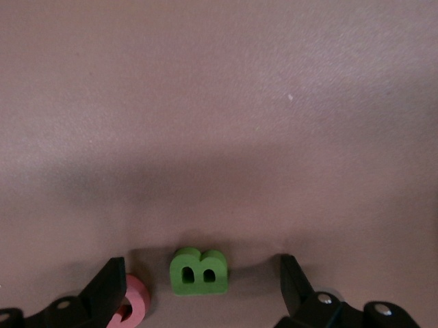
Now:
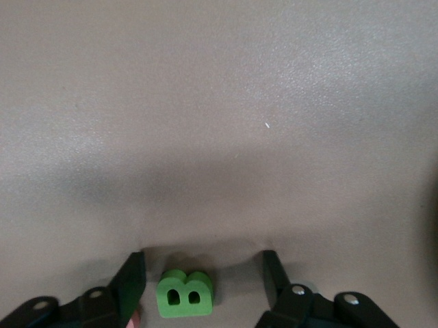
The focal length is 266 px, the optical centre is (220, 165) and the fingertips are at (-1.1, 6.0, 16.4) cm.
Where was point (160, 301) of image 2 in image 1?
[173, 279]
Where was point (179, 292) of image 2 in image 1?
[194, 270]
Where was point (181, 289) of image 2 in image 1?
[195, 266]
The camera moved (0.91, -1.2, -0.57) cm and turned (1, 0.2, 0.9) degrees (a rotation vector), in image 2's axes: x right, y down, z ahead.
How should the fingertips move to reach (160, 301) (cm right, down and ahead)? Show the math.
Same point in image 1: (173, 279)
Lens distortion: small
With the camera's turn undone = (173, 279) rotated by (-1, -0.2, -0.9) degrees = (174, 285)
Shift in y = 285 - 301 = -16 px
Pixels from centre = 285 - 165 = 120 px
Depth = (focal length * move down - pixels from centre * move ahead) / shift = (266 * (-1.2) - 120 * (-0.57)) / (-16) = (-319.2 - (-68.4)) / (-16) = -250.8 / (-16) = 15.7 cm
Right of the camera = (x - centre x) * depth / focal length = (160 - 220) * 15.7 / 266 = -3.5 cm
Down from the camera = (y - centre y) * depth / focal length = (301 - 165) * 15.7 / 266 = 8.0 cm
Offset = (right, down, depth) - fingertips = (-3.5, 8.0, 15.7) - (-1.1, 6.0, 16.4) = (-2.4, 2.0, -0.7) cm
Is that point where the fingertips would close? no
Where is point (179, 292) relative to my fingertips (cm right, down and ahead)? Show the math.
Same point in image 1: (194, 270)
Lens distortion: small
With the camera's turn undone = (194, 270) rotated by (-1, -0.2, -0.9) degrees = (195, 276)
Shift in x = 195 - 179 = 16 px
Pixels from centre = 195 - 220 = -25 px
Depth = (focal length * move right - pixels from centre * move ahead) / shift = (266 * 0.91 - (-25) * (-0.57)) / 16 = (242.06 - 14.25) / 16 = 227.81 / 16 = 14.2 cm
Right of the camera = (x - centre x) * depth / focal length = (179 - 220) * 14.2 / 266 = -2.2 cm
Down from the camera = (y - centre y) * depth / focal length = (292 - 165) * 14.2 / 266 = 6.8 cm
Offset = (right, down, depth) - fingertips = (-2.2, 6.8, 14.2) - (-1.1, 6.0, 16.4) = (-1.1, 0.8, -2.2) cm
Is that point where the fingertips would close? yes
